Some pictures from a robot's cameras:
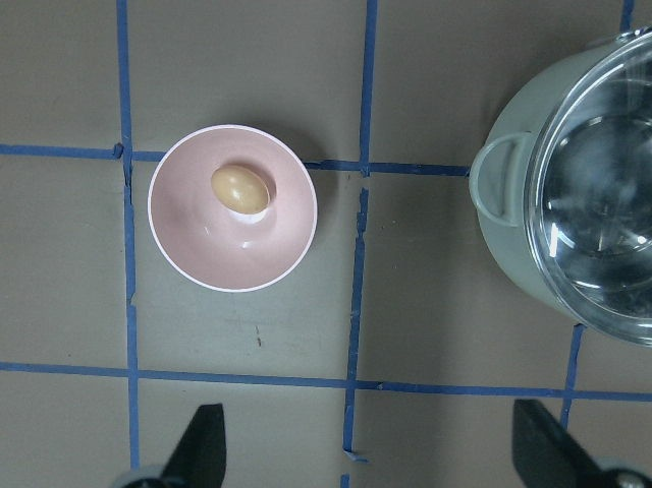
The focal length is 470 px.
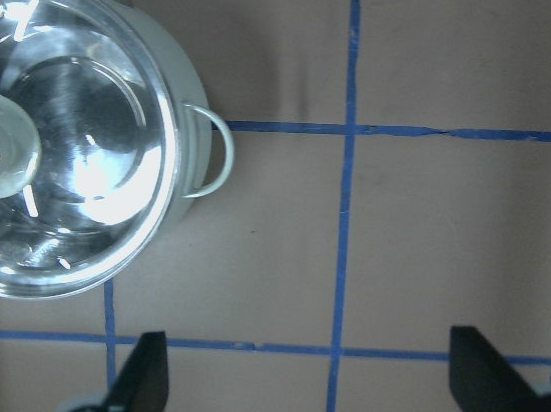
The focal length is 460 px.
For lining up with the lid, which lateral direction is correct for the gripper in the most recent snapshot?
Left.
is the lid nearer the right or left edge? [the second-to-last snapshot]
Right.
